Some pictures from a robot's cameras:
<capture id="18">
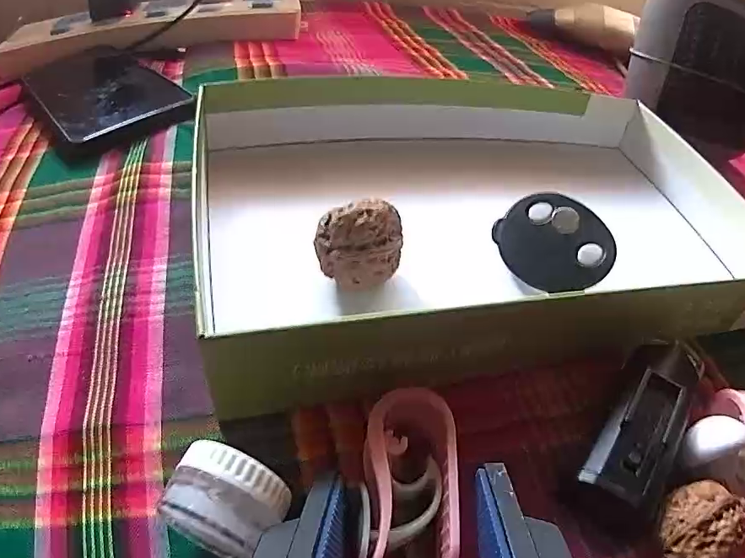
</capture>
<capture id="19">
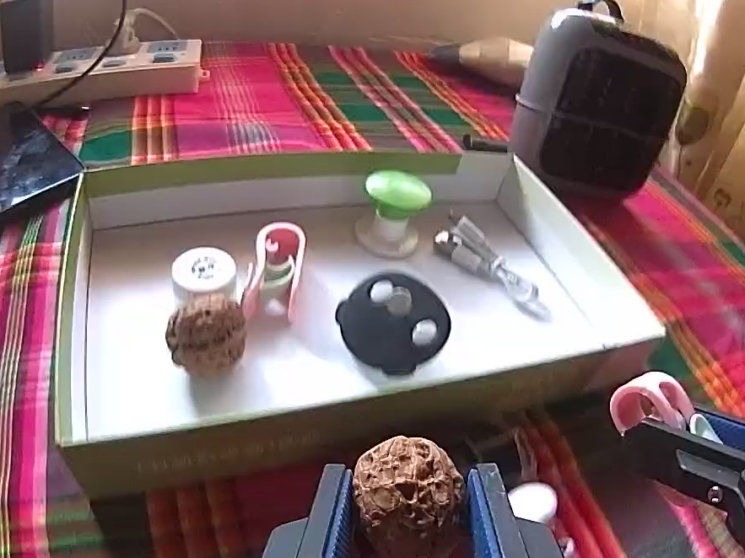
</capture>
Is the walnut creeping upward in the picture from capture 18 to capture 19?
no

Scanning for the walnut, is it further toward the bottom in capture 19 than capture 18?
yes

